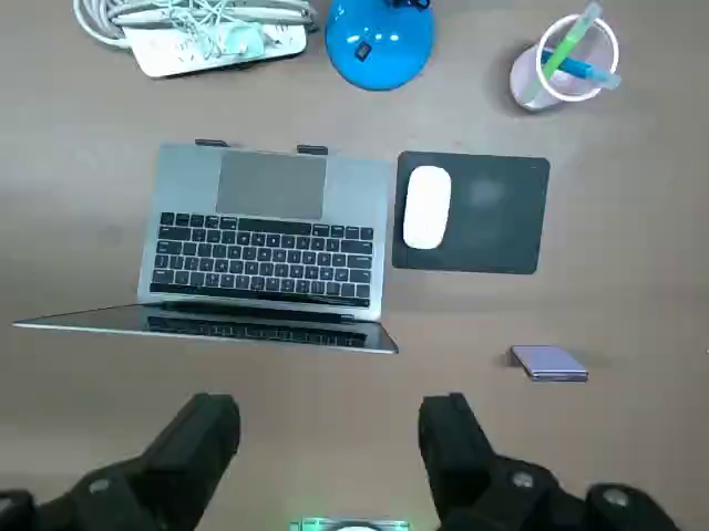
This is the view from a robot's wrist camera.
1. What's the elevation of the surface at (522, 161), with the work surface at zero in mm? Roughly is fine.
Around 0 mm.
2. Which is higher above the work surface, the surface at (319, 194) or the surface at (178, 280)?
The surface at (178, 280).
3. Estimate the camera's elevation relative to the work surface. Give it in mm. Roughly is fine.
Around 607 mm.
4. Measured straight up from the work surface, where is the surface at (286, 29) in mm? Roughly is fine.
Around 35 mm.
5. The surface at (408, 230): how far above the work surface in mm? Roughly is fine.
Around 21 mm.
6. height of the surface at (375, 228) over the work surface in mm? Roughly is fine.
Around 55 mm.
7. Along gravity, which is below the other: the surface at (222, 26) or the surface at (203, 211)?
The surface at (203, 211).
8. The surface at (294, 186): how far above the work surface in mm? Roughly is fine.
Around 44 mm.
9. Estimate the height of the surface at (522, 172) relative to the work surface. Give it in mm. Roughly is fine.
Around 0 mm.
